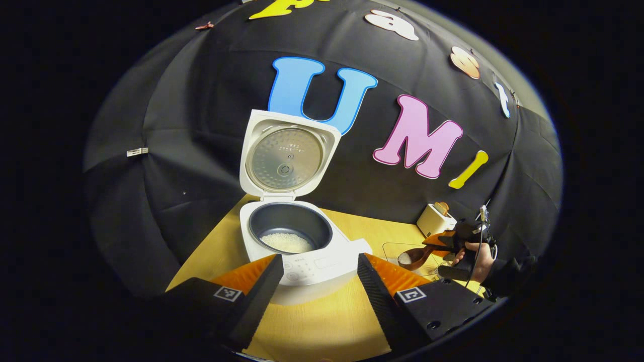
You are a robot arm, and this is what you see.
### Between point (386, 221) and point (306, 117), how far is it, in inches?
That's roughly 27.5 inches.

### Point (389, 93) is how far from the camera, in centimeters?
41.1 centimeters, roughly.

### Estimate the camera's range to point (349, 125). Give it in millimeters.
Roughly 485 millimeters from the viewpoint.

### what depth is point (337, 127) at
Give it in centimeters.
Roughly 48.8 centimeters.

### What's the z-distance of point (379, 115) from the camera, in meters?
It's 0.461 meters away.

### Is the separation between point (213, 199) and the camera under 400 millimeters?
no

